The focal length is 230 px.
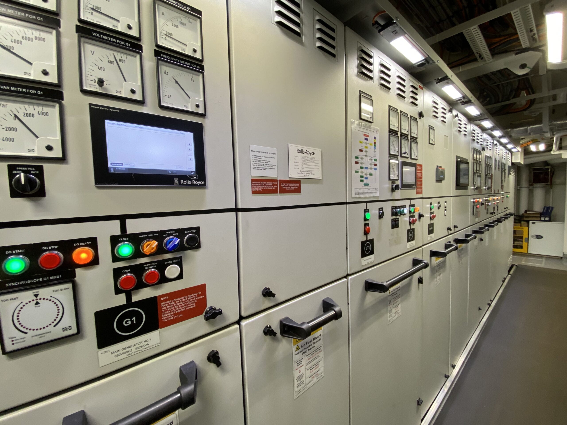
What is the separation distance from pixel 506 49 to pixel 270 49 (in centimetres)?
299

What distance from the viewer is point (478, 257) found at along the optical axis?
9.41 feet

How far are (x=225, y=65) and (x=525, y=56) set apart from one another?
255 cm

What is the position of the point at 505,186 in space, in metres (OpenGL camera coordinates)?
(4.31, 0.51, -4.43)

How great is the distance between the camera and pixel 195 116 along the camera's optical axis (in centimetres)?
66

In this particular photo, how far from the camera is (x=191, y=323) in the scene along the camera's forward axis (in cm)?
66

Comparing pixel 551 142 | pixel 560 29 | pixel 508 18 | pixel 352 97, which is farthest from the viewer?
pixel 551 142

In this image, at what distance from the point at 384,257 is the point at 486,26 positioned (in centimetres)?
243

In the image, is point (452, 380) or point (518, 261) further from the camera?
point (518, 261)

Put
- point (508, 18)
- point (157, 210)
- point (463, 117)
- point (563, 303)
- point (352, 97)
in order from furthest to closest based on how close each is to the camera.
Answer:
point (563, 303), point (463, 117), point (508, 18), point (352, 97), point (157, 210)

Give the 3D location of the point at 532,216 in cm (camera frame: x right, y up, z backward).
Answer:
(708, -12, -648)

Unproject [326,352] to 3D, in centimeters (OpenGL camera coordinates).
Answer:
(20, -64, -104)

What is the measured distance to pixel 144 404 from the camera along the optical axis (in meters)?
0.59

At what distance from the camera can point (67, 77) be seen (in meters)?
0.49

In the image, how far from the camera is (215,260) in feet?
2.31

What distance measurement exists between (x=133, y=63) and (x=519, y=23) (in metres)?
2.49

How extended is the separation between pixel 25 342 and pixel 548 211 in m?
9.82

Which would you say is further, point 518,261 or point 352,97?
point 518,261

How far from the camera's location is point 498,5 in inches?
73.3

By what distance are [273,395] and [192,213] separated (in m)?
0.73

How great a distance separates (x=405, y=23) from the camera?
1.14 metres

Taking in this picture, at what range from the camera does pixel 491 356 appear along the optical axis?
8.48 ft

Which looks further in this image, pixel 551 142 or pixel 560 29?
pixel 551 142
